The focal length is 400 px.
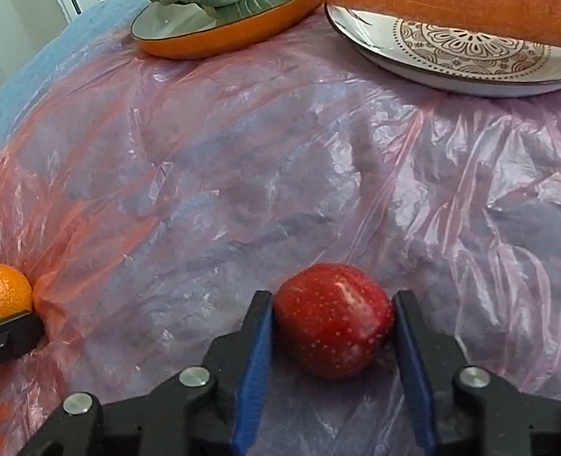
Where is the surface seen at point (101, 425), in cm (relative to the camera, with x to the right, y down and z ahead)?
(-3.9, 4.2, 7.1)

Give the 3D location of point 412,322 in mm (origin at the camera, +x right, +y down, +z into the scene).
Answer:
(34, 25, 99)

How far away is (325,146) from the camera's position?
0.166 meters

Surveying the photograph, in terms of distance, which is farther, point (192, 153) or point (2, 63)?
point (2, 63)

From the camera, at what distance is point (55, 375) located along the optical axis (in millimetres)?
136

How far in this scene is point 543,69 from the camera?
16.3cm

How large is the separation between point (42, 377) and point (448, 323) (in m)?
0.157

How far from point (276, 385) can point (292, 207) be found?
2.64 inches

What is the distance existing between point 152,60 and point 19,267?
172mm

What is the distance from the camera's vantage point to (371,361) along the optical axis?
0.107 m

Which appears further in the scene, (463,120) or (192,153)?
(192,153)

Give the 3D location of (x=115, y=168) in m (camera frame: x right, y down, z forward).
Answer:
(-0.084, -0.029, 0.189)

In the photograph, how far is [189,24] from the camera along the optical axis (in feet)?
0.959

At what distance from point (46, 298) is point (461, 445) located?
0.169m

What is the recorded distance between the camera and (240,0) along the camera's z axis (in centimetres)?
25.7

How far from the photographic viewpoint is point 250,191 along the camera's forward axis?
0.531ft

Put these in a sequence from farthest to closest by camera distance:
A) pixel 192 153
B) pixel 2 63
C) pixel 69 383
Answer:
pixel 2 63, pixel 192 153, pixel 69 383

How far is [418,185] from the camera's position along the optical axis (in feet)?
0.471

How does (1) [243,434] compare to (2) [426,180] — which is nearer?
(1) [243,434]

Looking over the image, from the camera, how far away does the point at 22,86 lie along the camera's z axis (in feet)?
1.152

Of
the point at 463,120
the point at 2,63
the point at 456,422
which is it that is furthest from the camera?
the point at 2,63

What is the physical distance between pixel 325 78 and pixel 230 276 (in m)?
0.112

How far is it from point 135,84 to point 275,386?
206 mm
